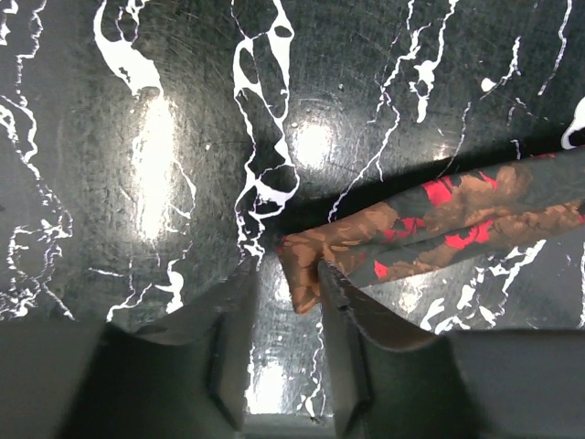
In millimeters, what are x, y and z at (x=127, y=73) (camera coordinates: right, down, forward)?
(-68, -61, 145)

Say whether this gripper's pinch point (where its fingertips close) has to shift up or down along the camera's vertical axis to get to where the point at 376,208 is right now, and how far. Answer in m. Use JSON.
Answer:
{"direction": "up", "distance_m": 0.026}

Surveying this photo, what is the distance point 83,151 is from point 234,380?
11.6 cm

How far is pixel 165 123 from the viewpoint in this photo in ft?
0.50

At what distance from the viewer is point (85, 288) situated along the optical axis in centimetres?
17.1

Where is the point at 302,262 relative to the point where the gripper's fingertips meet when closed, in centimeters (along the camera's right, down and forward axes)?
(0.5, -0.3, 0.2)

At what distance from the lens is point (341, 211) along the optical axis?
0.17 m

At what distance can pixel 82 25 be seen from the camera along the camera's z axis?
0.14 m

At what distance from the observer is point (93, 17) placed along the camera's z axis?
13.8 cm

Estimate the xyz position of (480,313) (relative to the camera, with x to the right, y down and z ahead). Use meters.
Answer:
(0.107, 0.052, 0.204)

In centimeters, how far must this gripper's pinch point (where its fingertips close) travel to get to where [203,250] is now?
4.8

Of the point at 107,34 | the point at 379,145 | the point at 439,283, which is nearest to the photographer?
the point at 107,34

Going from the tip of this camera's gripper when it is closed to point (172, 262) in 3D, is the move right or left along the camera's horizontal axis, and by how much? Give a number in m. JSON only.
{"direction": "left", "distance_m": 0.057}

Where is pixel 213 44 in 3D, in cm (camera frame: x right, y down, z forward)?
(-3.3, -7.4, 14.6)

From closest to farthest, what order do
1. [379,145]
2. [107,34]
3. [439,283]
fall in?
[107,34] < [379,145] < [439,283]

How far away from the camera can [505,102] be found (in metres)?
0.17

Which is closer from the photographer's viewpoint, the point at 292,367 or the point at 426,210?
the point at 426,210

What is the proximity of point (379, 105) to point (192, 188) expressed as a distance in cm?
9.3

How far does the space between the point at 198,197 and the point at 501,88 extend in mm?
150

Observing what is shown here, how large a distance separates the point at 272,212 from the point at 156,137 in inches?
2.41

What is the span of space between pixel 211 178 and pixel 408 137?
0.307 feet

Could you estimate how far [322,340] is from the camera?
0.20 m

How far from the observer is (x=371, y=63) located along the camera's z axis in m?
0.16

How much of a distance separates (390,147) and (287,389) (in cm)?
14.4

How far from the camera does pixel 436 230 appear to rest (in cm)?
16.4

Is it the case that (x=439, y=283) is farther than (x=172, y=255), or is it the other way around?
(x=439, y=283)

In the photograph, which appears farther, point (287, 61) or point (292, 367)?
point (292, 367)
